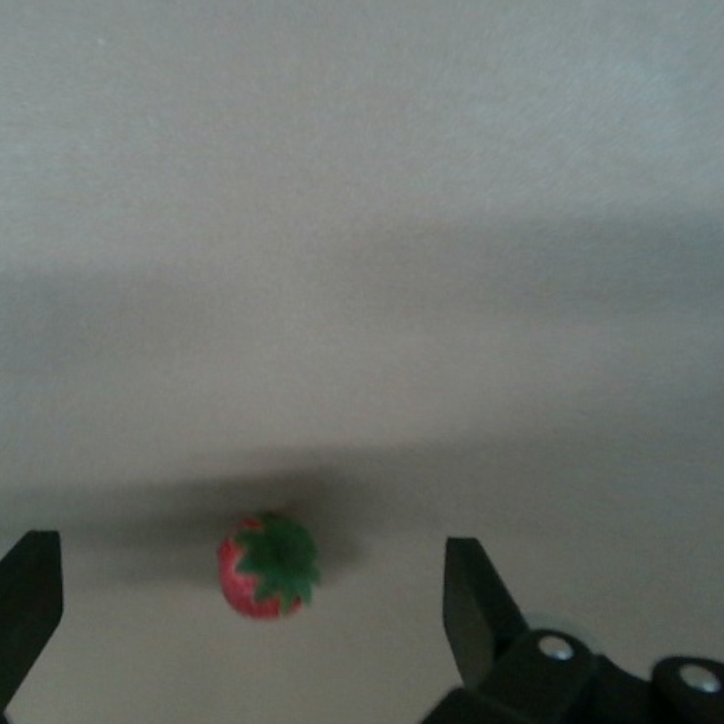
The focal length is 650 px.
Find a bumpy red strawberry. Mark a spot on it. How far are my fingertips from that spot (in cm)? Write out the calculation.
Where the fingertips would meet: at (253, 573), depth ≈ 16.4 cm
Bumpy red strawberry: at (268, 571), depth ≈ 19.8 cm
Forward = object depth − fingertip depth = 19.8 − 16.4 = 3.4 cm
Right of the fingertips ≈ 0.2 cm
Down from the fingertips ≈ 1.2 cm
Total distance = √(forward² + right² + down²) = √(3.4² + 0.2² + 1.2²) = 3.6 cm
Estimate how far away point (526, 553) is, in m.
0.223
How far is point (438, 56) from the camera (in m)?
0.195
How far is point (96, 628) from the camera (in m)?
0.230
